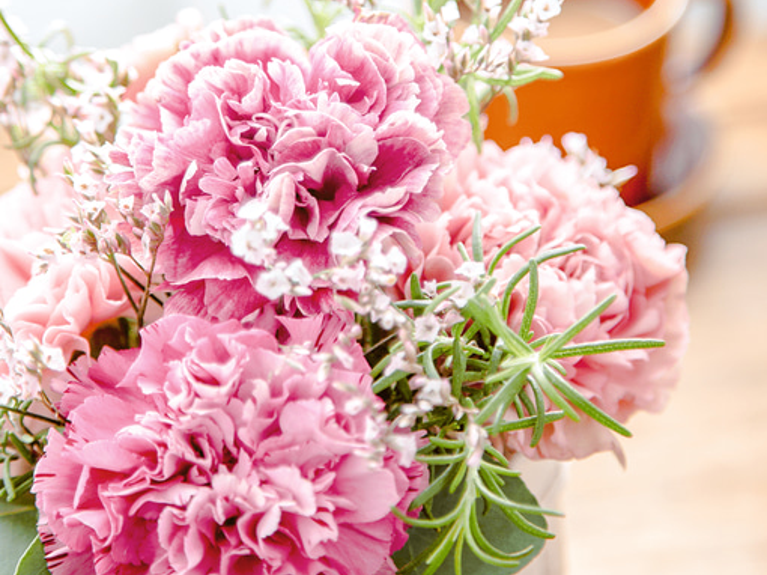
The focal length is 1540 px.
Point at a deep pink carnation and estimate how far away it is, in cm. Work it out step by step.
Position in the image: (221, 497)
Edges: (53, 434), (393, 566)
Size in the image = √((393 − 53)² + (566 − 434)²) = 365 px
True size ≈ 6.0 cm
Distance from the camera = focal length × true size / size in the image = 1540 × 6.0 / 365 = 25.3 cm
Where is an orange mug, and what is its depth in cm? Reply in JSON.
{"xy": [609, 38], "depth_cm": 44.0}
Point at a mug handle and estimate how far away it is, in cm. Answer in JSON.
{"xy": [727, 8], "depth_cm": 50.7}
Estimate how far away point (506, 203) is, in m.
0.28
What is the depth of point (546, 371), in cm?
26.3
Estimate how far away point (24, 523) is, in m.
0.28
